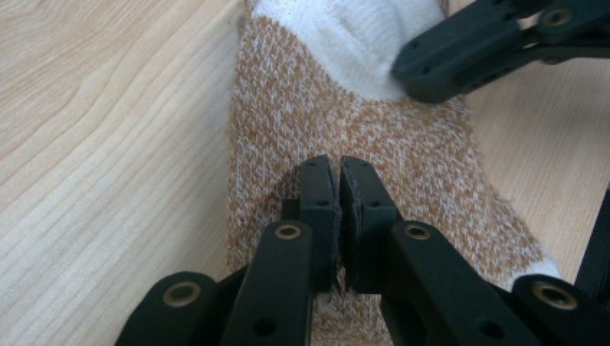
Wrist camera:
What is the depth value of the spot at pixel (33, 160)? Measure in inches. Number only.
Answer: 5.4
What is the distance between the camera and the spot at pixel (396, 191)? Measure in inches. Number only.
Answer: 4.4
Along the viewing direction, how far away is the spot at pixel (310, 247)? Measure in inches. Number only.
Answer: 2.6
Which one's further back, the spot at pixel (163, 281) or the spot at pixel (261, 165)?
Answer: spot at pixel (261, 165)
